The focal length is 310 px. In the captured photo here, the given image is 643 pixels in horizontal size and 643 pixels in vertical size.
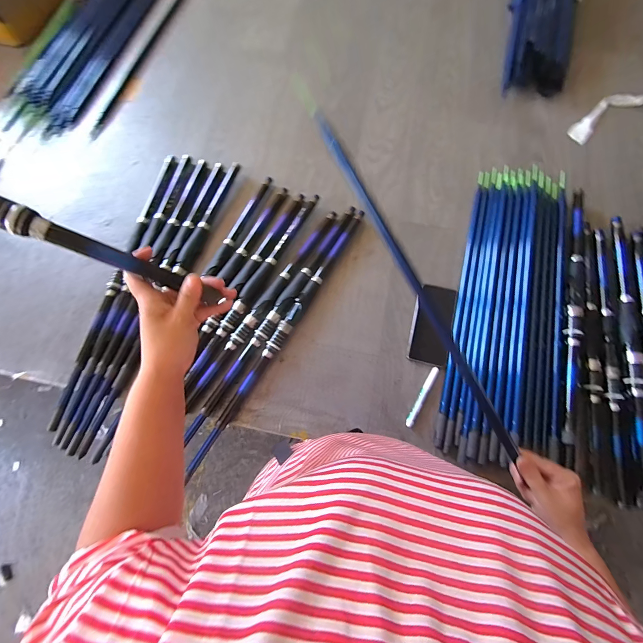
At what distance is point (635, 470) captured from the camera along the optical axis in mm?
507

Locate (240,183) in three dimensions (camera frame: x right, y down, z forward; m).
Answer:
(-0.189, -0.321, 0.727)

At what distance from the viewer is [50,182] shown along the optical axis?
75.3cm

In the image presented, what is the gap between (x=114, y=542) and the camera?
28.4cm

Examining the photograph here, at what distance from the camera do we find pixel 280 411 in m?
0.585

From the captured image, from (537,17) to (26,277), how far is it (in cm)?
134.7

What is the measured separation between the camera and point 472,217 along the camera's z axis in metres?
0.682

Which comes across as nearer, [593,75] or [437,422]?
[437,422]

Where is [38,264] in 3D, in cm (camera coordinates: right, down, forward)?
(-62.2, -12.5, 68.6)

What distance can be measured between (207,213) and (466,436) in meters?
0.679

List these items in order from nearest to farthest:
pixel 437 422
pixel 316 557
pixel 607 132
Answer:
pixel 316 557, pixel 437 422, pixel 607 132

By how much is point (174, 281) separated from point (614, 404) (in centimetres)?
73.2

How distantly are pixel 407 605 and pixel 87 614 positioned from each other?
20.3cm

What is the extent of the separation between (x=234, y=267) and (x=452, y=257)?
1.500ft

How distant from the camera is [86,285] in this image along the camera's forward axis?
68.7 centimetres

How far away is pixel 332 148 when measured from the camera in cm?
34.6

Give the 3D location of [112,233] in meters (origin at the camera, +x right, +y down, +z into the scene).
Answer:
(-0.480, -0.202, 0.718)

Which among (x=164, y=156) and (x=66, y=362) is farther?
(x=164, y=156)

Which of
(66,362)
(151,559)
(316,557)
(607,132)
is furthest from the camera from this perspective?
(607,132)

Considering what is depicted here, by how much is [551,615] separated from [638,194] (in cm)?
89.4

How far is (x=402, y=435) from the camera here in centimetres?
56.5

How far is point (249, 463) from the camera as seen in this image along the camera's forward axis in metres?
1.318

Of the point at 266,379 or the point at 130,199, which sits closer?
the point at 266,379
